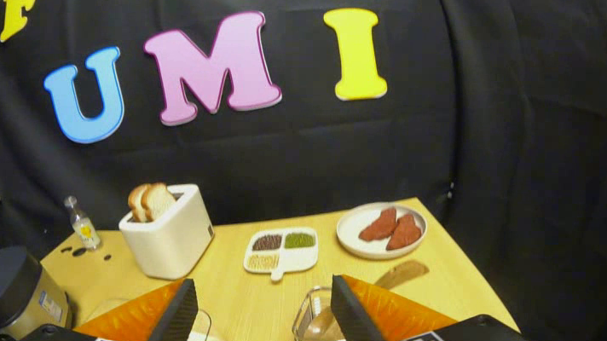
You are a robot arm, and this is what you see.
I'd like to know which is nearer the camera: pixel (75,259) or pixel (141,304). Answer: pixel (141,304)
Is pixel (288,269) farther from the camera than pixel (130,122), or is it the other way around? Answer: pixel (130,122)
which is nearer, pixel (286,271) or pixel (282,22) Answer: pixel (286,271)
